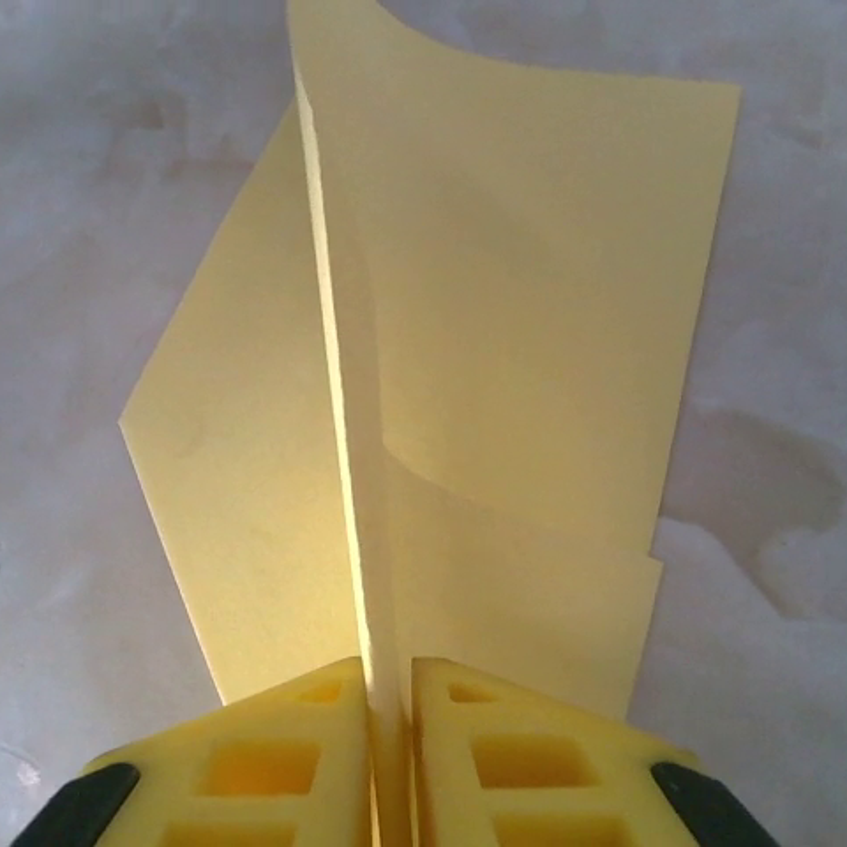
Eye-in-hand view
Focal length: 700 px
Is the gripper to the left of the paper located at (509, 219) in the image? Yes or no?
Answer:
Yes.
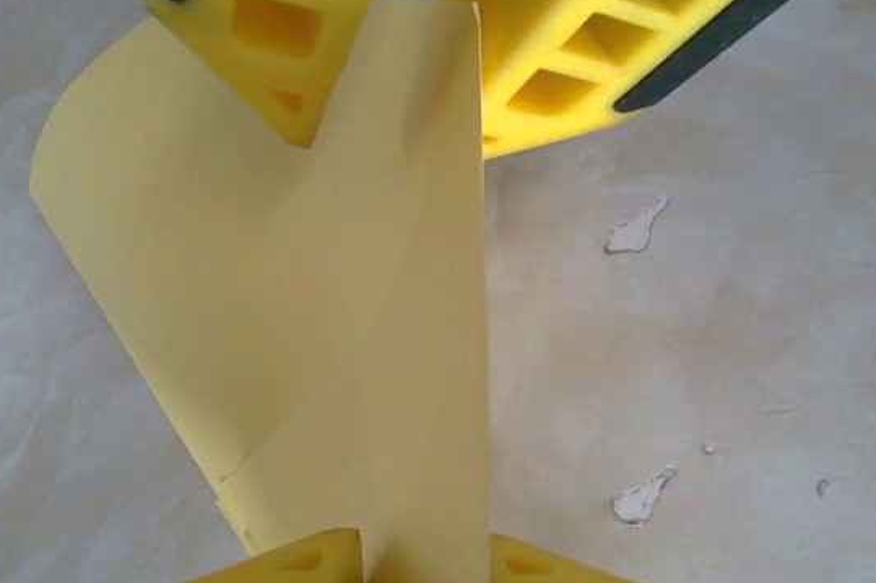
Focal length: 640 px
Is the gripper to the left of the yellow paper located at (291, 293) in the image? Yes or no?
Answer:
No.
